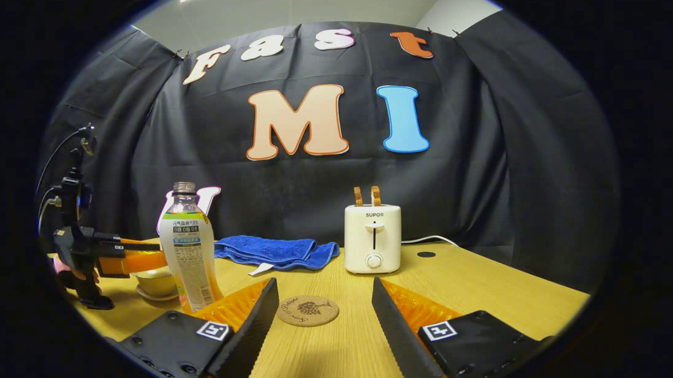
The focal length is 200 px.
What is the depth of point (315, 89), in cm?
69.8
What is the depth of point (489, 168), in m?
0.606
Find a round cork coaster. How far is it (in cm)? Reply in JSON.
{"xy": [306, 310], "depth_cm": 26.8}
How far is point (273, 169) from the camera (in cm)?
73.7
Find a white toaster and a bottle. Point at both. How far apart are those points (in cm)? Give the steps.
White toaster: at (371, 249), depth ≈ 40.3 cm
Bottle: at (186, 228), depth ≈ 17.0 cm
Difference in the image plane ≈ 26.0 cm
Depth difference = 40.3 − 17.0 = 23.3 cm
Straight-line distance = √(difference in the image plane² + depth difference²) = √(26.0² + 23.3²) = 34.9 cm
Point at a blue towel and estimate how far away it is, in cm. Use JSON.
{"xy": [248, 249], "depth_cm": 55.4}
